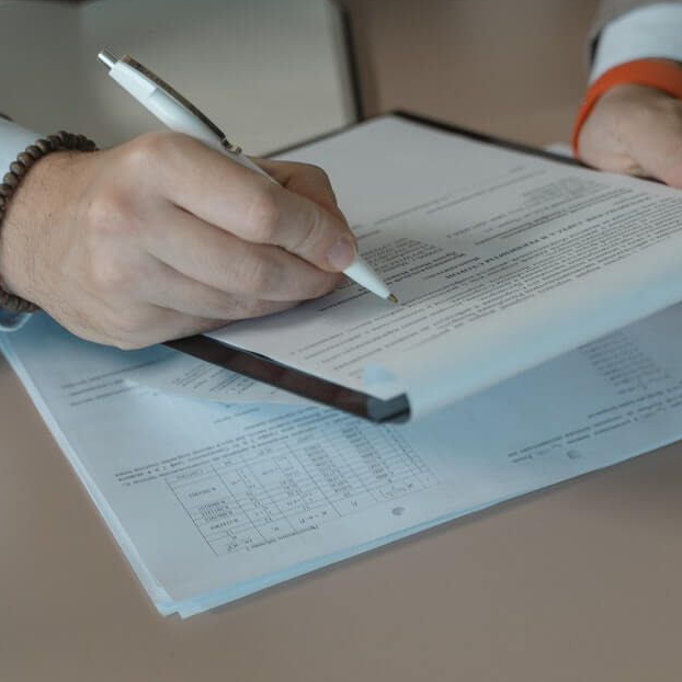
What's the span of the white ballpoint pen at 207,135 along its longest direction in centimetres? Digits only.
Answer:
11.9
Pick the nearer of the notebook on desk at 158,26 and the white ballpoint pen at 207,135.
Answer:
white ballpoint pen
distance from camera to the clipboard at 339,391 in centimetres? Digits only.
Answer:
50.5
